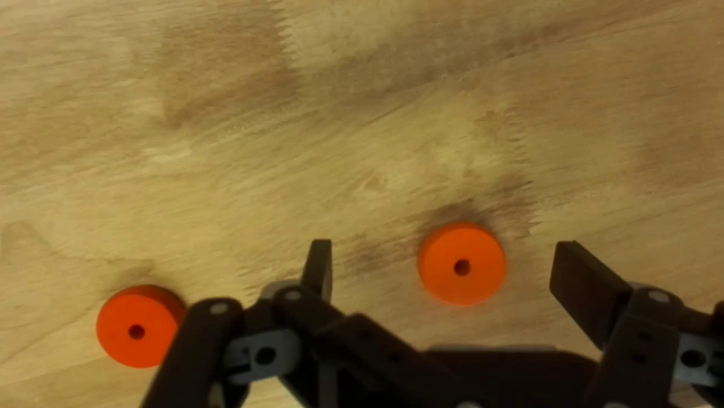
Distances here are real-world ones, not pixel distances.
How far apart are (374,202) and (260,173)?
0.050 metres

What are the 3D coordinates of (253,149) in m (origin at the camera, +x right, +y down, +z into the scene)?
(-0.046, -0.023, 0.174)

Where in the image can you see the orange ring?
(462, 283)

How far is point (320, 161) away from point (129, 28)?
0.295ft

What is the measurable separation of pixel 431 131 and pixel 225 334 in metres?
0.116

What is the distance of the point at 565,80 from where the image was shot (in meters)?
0.172

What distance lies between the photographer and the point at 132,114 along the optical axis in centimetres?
16.9

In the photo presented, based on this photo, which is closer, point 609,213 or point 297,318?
point 297,318

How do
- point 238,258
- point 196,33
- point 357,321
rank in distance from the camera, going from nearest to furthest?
point 357,321 < point 196,33 < point 238,258

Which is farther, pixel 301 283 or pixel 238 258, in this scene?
pixel 238 258

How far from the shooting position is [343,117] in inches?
6.78

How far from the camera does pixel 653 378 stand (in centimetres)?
7.8

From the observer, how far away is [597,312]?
13.0cm

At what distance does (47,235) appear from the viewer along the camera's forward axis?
17.9 cm

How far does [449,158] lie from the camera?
0.177 metres

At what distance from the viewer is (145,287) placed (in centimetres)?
18.2

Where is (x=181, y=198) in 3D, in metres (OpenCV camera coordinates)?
(-0.077, -0.003, 0.177)

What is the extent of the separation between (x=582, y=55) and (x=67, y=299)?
24.5cm
